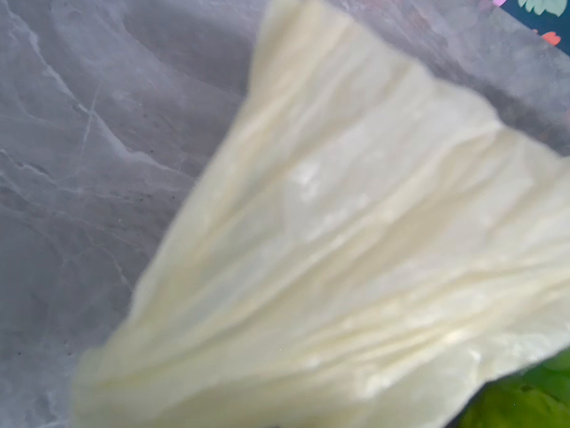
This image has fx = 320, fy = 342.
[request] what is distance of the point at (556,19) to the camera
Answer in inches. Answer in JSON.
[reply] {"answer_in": 15.6}
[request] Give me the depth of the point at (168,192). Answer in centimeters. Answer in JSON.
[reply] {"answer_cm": 16.2}
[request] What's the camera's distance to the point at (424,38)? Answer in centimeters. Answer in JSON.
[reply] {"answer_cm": 28.2}
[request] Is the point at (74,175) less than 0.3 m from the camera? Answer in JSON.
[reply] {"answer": true}
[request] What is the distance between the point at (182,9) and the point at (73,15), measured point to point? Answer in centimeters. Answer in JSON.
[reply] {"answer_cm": 5.7}
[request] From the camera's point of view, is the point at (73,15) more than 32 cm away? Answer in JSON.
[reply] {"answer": false}
